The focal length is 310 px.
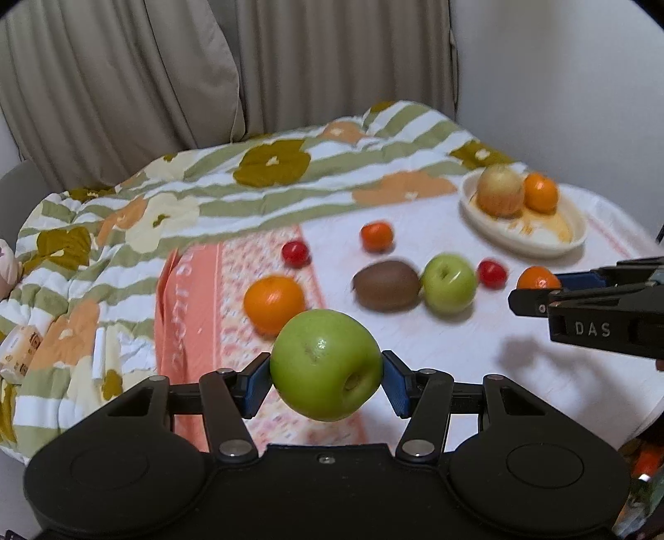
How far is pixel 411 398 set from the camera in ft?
0.337

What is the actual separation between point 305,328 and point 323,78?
137.0cm

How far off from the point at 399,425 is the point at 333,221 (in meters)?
0.274

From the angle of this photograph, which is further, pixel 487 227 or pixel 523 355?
pixel 487 227

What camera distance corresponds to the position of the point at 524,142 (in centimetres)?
93.7

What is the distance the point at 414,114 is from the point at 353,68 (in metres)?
0.393

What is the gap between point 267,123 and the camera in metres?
1.212

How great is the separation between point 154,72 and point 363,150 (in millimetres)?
922

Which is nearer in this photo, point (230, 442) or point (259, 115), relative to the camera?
point (230, 442)

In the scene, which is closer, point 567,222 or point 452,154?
point 567,222

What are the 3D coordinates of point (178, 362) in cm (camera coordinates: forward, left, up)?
(24.7, 13.1, -6.6)

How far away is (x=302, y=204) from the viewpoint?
75.8 cm

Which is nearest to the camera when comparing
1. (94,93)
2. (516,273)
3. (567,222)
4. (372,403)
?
(372,403)

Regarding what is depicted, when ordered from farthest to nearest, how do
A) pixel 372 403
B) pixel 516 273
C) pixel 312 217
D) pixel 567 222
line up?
pixel 312 217 → pixel 567 222 → pixel 516 273 → pixel 372 403

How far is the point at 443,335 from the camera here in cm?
26.4

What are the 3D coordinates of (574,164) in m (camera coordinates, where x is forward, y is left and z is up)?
(0.729, -0.842, 0.421)

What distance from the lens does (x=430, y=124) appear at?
990 millimetres

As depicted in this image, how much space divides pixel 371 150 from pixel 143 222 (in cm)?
73.5

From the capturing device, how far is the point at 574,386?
20.1 cm

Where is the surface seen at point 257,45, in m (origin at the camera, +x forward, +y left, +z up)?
(0.933, 0.276, 0.968)

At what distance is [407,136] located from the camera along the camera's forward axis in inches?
40.29

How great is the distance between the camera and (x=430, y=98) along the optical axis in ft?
4.173

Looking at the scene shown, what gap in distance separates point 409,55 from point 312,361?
153.8 centimetres
